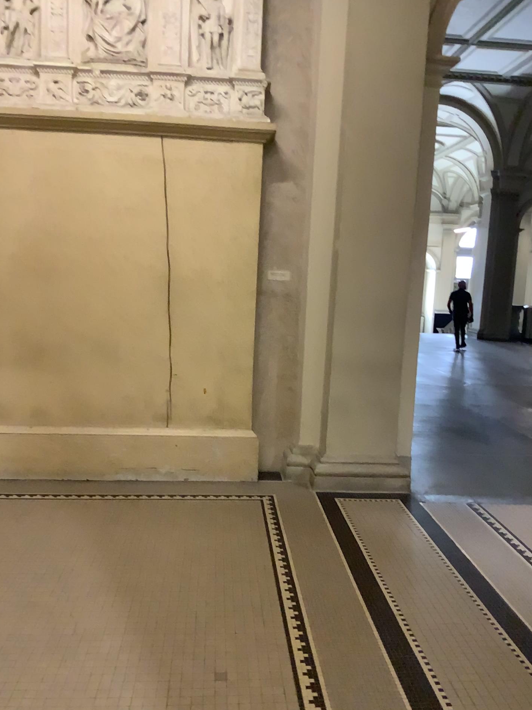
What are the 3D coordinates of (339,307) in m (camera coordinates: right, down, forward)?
(0.54, -0.35, 4.43)

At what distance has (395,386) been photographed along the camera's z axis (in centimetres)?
454

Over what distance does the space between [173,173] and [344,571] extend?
9.54 feet

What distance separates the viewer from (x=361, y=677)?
2420 millimetres

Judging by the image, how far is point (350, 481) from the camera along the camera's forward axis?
4513 millimetres

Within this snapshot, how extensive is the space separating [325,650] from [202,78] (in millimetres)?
3762

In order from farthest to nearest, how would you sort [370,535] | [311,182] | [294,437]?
[294,437] > [311,182] > [370,535]

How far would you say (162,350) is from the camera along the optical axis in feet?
14.7

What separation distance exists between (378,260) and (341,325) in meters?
0.54

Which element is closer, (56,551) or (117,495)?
(56,551)

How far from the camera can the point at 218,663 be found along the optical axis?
246 centimetres

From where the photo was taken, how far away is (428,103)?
4242 millimetres

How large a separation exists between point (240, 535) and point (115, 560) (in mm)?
781

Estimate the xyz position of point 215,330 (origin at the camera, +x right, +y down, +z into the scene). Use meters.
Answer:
(-0.38, -0.18, 4.47)

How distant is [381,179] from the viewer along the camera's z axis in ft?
14.1

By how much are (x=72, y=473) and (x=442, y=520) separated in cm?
267

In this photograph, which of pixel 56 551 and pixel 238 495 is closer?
pixel 56 551

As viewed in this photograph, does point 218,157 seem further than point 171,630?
Yes

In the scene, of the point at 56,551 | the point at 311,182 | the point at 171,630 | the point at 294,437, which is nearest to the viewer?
the point at 171,630

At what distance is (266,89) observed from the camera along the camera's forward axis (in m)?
4.48

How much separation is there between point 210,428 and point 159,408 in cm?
41

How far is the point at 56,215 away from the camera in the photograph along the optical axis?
14.0 feet

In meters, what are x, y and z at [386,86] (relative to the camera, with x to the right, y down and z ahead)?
(0.86, -1.90, 4.20)
